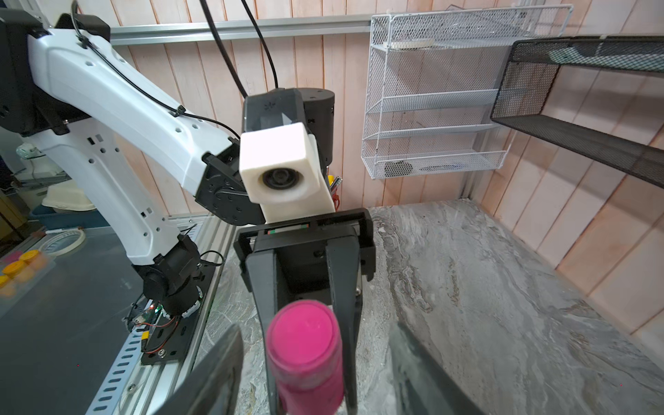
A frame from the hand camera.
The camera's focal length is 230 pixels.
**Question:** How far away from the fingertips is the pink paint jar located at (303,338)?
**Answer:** Roughly 0.3 in.

